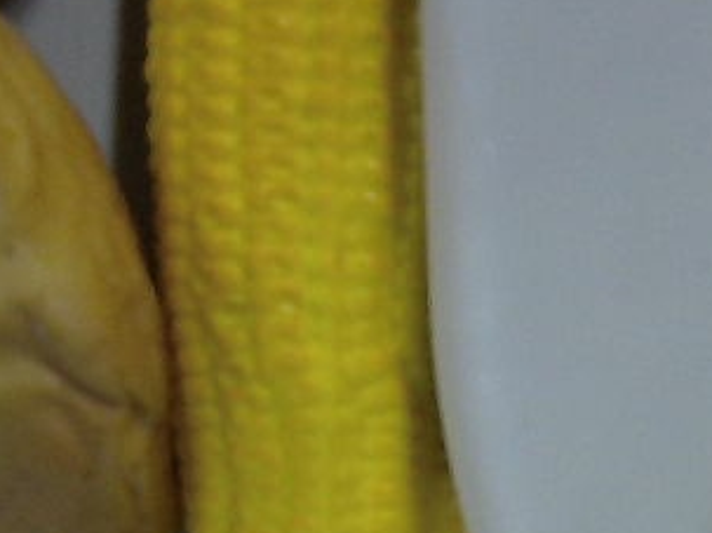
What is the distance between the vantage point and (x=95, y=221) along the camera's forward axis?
0.436 feet

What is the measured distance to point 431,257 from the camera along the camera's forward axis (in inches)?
4.88

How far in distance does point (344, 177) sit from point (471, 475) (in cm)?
3.7

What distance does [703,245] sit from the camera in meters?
0.119

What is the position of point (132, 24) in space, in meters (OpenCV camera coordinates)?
(-0.033, -0.036, 0.172)

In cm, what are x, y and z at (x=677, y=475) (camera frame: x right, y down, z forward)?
(3.7, 2.4, 12.0)

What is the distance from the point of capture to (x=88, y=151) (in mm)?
137

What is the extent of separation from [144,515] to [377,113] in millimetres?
59

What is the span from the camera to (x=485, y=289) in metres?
0.119

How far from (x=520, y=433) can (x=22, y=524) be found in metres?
0.061

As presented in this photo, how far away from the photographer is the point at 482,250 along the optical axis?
11.9 cm

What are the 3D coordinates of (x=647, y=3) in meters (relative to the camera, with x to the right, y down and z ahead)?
(0.031, -0.028, 0.117)

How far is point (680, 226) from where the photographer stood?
11.9cm

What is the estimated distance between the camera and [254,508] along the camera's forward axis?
13.6 centimetres

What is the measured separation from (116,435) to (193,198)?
0.099ft

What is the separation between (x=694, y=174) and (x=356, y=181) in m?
0.038

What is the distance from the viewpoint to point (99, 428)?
133mm
